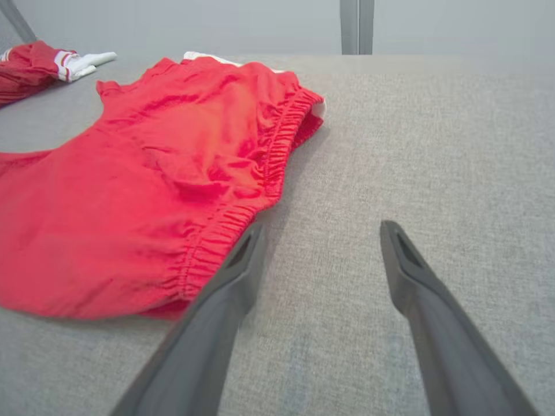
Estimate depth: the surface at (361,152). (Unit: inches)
8

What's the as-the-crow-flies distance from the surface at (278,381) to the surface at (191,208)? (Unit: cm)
12

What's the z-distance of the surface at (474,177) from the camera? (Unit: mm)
179

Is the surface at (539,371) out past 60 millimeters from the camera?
yes

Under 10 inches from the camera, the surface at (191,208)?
yes

